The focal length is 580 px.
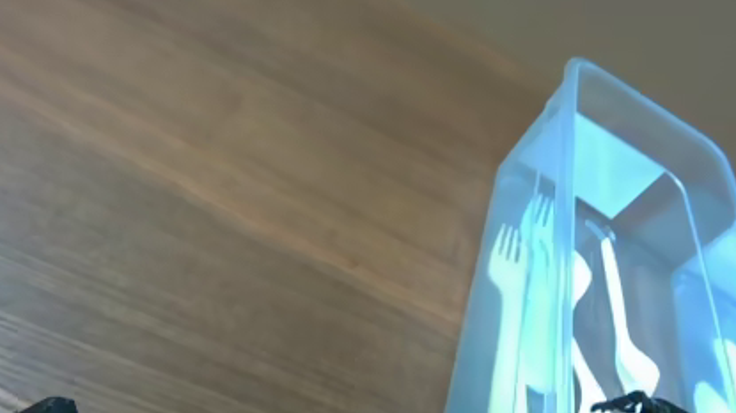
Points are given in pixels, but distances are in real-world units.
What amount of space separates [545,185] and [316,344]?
0.151 metres

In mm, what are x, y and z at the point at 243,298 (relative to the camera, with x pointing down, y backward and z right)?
(44, -269, -58)

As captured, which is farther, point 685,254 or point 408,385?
point 685,254

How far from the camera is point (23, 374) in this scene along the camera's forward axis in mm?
205

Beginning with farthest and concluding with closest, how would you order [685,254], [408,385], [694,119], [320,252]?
[694,119] → [685,254] → [320,252] → [408,385]

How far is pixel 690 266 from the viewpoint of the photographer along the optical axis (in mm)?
437

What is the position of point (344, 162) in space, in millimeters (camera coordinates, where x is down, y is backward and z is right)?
(-28, -370, -15)

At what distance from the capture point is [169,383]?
0.227 metres

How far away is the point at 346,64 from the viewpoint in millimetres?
449

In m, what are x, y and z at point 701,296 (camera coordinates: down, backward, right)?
(0.069, -0.436, 0.253)

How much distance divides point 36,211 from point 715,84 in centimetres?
60.6

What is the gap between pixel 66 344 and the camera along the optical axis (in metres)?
0.219

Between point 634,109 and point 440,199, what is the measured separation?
15.1 cm

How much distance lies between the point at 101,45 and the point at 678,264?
1.424 ft

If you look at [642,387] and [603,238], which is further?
[603,238]

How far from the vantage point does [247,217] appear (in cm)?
30.3

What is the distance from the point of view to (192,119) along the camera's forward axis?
333 mm

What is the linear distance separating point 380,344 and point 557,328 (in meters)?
0.107

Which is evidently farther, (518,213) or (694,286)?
(694,286)

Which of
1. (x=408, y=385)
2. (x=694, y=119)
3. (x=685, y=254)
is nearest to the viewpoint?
(x=408, y=385)

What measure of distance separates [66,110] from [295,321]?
16.1cm

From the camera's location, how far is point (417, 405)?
10.79 inches

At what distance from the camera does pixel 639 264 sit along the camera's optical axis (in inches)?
17.63
